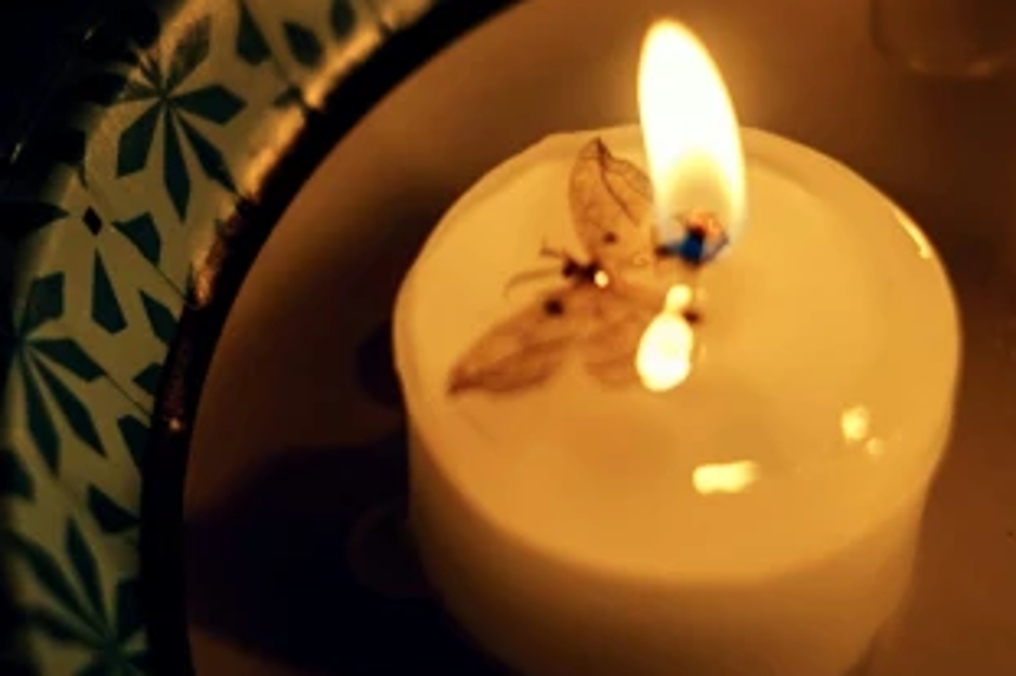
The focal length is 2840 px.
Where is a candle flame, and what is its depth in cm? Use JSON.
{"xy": [690, 132], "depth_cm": 19.2}
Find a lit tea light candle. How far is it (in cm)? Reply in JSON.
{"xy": [671, 403], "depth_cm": 18.8}
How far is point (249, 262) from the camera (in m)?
0.207
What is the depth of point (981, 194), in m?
0.216
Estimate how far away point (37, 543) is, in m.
0.185
